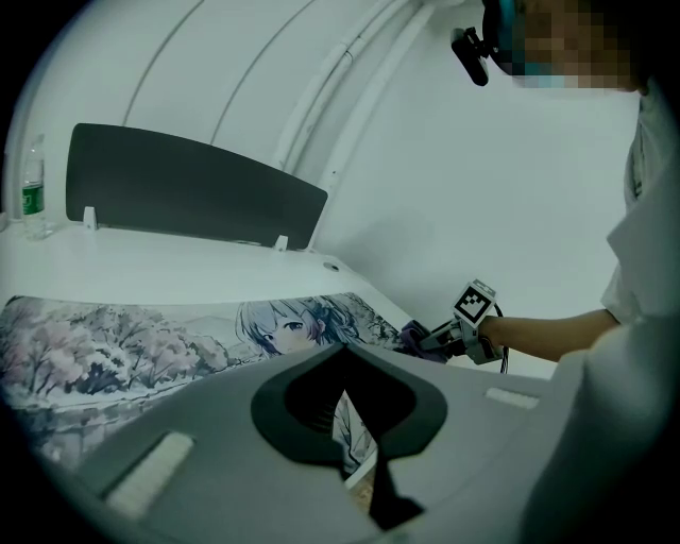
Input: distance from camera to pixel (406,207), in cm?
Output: 57.4 centimetres
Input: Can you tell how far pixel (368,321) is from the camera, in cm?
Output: 39.2 centimetres
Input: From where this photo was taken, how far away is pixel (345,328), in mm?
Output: 332 millimetres
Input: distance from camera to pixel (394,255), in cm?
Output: 60.8 centimetres
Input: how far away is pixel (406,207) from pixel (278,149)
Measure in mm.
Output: 489 millimetres
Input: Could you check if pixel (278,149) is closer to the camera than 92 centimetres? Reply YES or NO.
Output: YES
